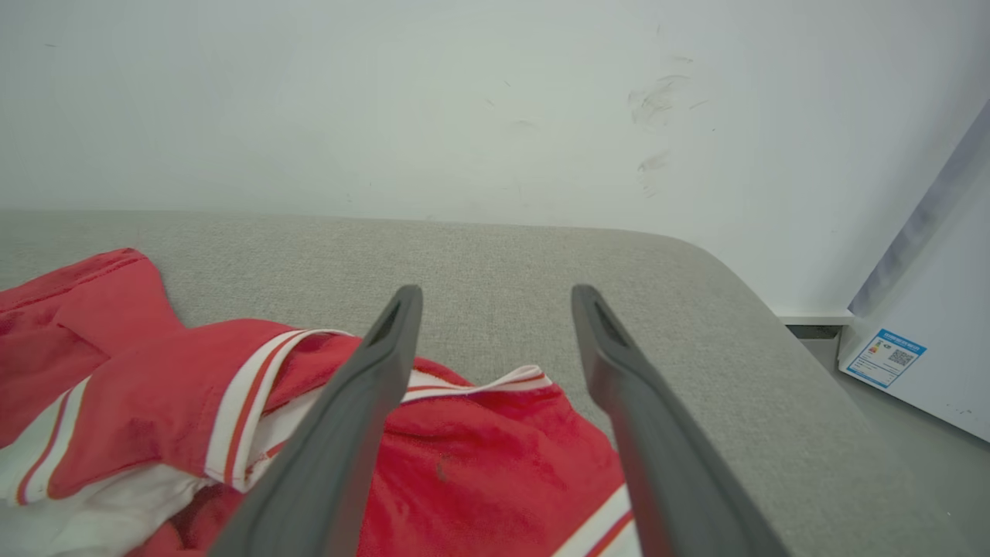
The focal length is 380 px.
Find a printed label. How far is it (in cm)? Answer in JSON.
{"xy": [892, 353], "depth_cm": 64.6}
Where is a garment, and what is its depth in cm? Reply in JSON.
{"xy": [152, 407], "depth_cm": 14.5}
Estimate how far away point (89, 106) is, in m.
0.51
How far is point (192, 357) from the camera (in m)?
0.17
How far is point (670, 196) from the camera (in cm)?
61.5
